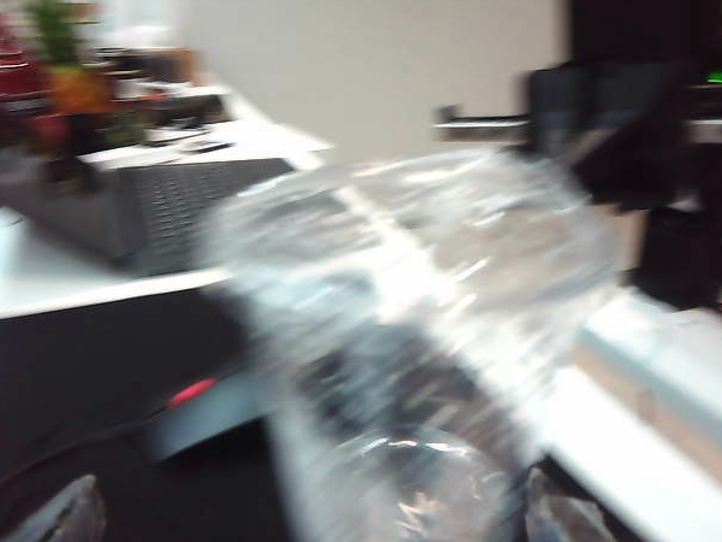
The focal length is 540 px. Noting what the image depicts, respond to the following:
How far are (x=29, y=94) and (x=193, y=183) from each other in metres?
0.21

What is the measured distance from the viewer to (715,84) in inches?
8.87

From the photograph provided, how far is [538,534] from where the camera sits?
0.08m

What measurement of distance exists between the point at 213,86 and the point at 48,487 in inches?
53.67

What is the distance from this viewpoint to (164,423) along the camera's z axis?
0.26m

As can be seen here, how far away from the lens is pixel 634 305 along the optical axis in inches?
15.61

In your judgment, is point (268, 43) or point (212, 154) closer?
point (212, 154)

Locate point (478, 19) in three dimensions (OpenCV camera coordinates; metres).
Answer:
(0.391, -0.836, 1.838)

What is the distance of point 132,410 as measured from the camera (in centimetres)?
27.9

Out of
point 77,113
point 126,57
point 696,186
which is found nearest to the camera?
point 696,186

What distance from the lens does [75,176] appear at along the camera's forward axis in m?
0.61

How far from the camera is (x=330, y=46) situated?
1.72 metres

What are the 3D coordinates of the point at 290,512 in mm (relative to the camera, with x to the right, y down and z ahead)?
(-29, 99, 224)

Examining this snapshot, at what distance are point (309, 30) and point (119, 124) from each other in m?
1.09

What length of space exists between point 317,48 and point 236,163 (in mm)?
1159

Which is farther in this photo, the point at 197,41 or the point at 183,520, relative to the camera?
the point at 197,41

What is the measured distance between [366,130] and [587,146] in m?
1.71

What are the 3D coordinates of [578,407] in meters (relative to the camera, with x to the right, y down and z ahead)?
(0.116, 0.073, 0.291)

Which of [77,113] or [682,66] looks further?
[77,113]

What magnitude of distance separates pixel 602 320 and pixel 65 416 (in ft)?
1.13

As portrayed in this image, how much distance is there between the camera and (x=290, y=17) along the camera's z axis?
1.63 metres

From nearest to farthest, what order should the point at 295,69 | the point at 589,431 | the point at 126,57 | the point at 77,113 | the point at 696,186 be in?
the point at 696,186 → the point at 589,431 → the point at 77,113 → the point at 126,57 → the point at 295,69

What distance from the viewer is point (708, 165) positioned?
243 millimetres
